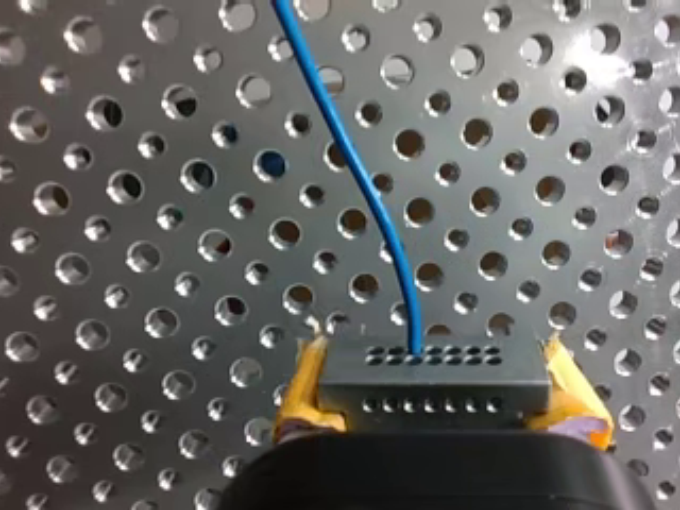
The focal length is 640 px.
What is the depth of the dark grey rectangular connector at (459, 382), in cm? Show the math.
True span ≈ 4.3 cm
Edges: (319, 385), (548, 381)
Span in the image = √((548 - 319)² + (385 - 381)²) = 229 px
Distance from the camera = focal length · true span / span in the image = 640 · 4.3 / 229 = 12.0 cm
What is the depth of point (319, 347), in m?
0.14
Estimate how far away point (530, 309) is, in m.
0.20
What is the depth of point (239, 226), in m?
0.19
